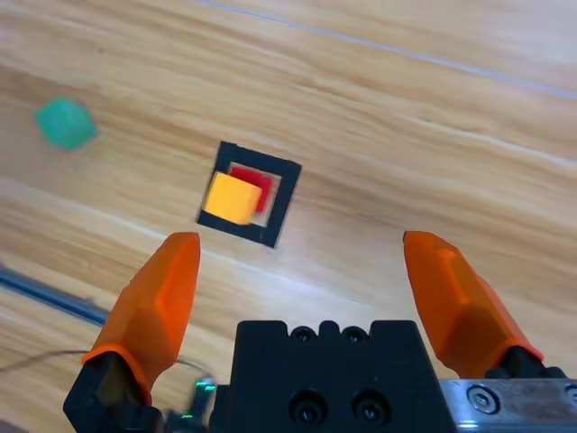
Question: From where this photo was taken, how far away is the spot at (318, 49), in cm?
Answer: 40.2 cm, roughly.

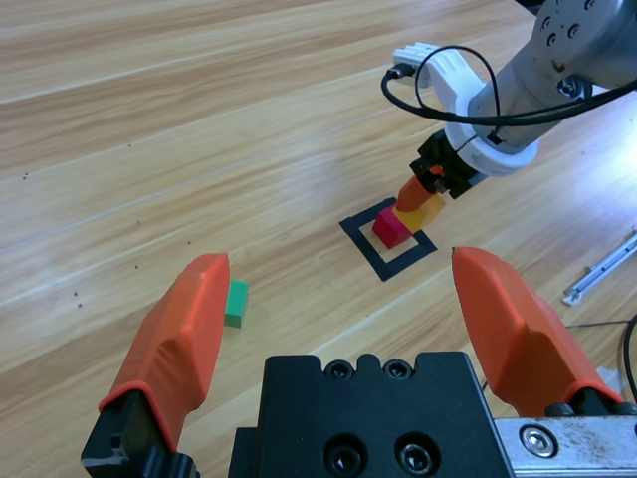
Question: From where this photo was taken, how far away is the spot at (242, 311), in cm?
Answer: 42.4 cm, roughly.

